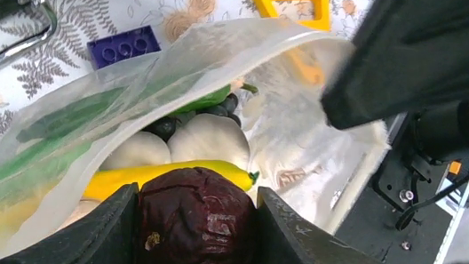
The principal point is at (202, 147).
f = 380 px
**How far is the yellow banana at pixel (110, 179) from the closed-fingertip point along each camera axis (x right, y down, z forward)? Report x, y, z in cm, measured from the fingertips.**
[-5.7, 0.2, 9.7]

